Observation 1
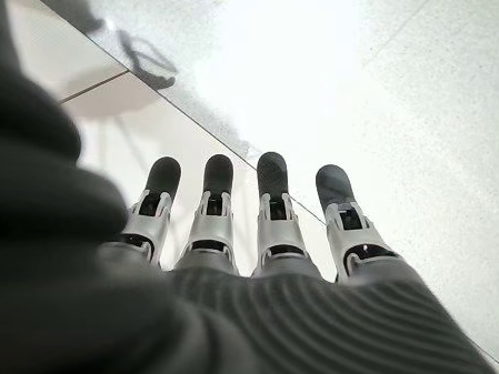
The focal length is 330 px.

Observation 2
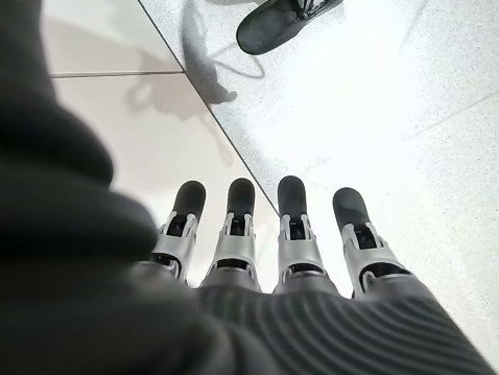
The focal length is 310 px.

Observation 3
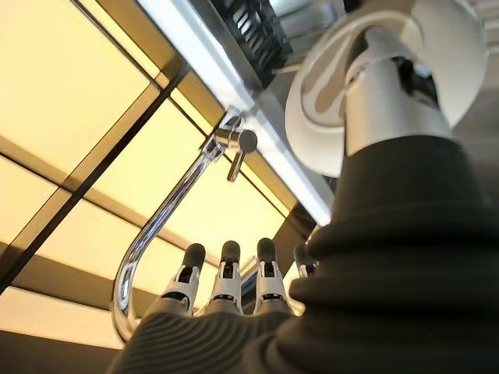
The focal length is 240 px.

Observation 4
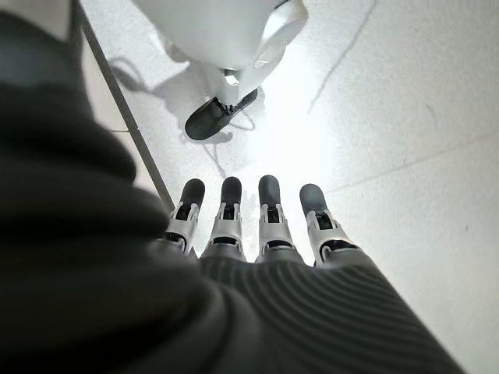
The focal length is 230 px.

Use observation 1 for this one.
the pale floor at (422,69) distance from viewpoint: 57.7 centimetres
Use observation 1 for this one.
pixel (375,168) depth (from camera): 64.0 centimetres
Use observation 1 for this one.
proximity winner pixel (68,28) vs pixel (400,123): pixel (68,28)
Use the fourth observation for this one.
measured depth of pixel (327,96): 49.4 centimetres
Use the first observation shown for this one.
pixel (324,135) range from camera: 60.2 centimetres
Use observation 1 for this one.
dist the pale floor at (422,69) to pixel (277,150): 27.4 centimetres
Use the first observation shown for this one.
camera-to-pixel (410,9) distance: 53.4 centimetres
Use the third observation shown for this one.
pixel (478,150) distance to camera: 49.8 centimetres
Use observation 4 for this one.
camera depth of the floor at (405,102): 48.3 centimetres
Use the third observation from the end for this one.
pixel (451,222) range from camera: 58.1 centimetres
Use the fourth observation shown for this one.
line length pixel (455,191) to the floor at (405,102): 22.7 centimetres
